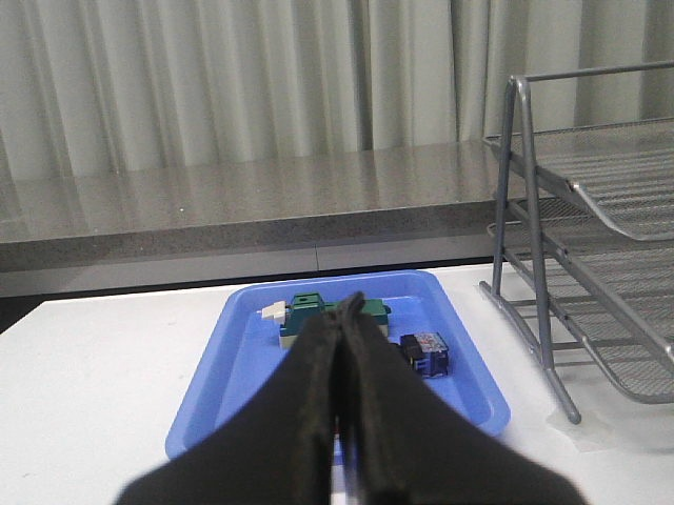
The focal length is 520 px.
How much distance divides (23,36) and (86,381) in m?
1.021

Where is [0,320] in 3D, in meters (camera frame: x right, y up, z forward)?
(-0.514, -0.139, 0.793)

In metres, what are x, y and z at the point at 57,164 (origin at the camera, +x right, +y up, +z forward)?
(-0.705, 0.162, 1.309)

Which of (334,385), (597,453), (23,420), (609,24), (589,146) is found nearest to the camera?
(334,385)

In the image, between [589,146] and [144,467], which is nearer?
[144,467]

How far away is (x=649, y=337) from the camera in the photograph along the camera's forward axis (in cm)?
29.7

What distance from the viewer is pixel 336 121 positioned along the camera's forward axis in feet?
4.170

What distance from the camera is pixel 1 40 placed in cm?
119.8

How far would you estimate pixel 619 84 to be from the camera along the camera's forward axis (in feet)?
4.049

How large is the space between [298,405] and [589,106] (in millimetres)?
1377

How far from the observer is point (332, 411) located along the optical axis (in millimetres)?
92

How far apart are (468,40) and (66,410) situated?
1079mm

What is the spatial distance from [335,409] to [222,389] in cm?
42.4

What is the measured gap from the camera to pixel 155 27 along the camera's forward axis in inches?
47.47

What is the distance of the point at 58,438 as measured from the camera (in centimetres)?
46.1

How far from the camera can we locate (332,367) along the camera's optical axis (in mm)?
96

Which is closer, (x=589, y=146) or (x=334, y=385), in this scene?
(x=334, y=385)

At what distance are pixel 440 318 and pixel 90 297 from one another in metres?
0.537

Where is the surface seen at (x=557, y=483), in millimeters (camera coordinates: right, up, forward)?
(25, -29, 60)

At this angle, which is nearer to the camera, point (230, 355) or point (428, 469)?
point (428, 469)

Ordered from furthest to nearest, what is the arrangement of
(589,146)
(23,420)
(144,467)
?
(589,146) → (23,420) → (144,467)

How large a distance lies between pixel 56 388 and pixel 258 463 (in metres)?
0.570

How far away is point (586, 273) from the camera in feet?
1.231
